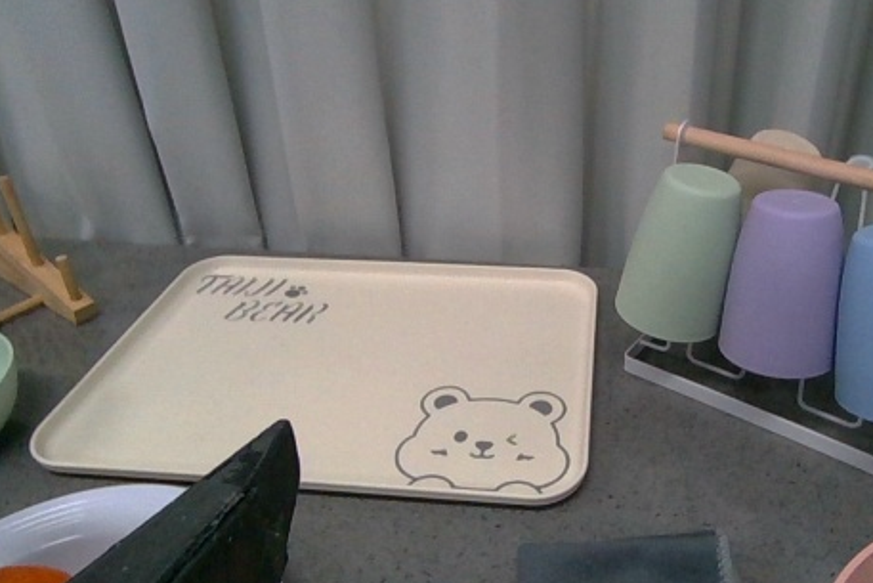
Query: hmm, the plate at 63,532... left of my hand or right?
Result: left
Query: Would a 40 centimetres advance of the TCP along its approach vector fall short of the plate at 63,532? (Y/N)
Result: N
